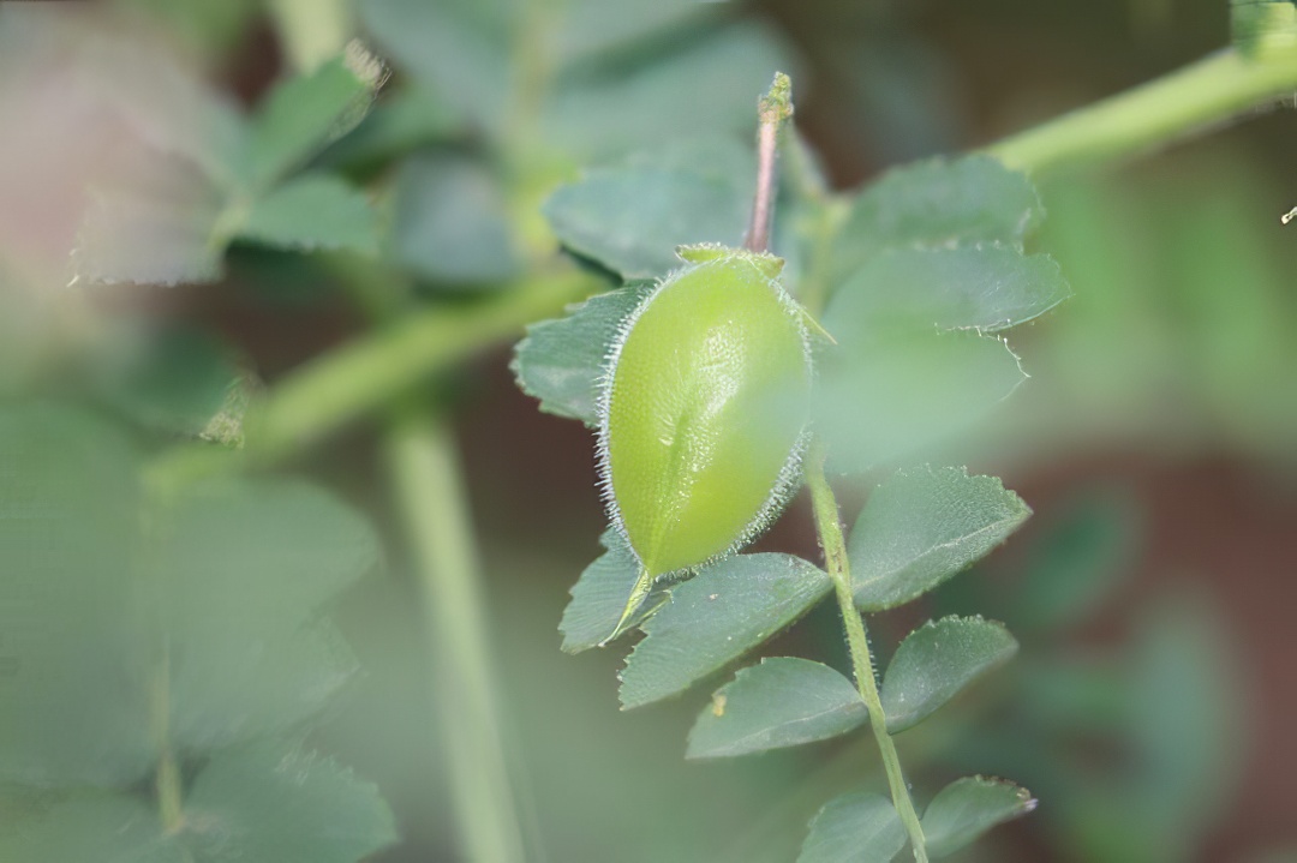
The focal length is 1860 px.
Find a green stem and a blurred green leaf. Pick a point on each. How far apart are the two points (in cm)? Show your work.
Green stem: pixel (858, 640), depth: about 10.1 cm
Blurred green leaf: pixel (256, 605), depth: about 11.7 cm
Offset in the image plane: about 3.6 cm
Depth offset = 11.7 - 10.1 = 1.6 cm
Distance = sqrt(offset in the image plane^2 + depth offset^2) = sqrt(3.6^2 + 1.6^2) = 3.9 cm
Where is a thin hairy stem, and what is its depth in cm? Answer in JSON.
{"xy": [765, 160], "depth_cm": 10.8}
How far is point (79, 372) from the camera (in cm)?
14.9
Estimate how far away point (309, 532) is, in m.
0.121
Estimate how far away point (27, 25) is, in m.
0.155
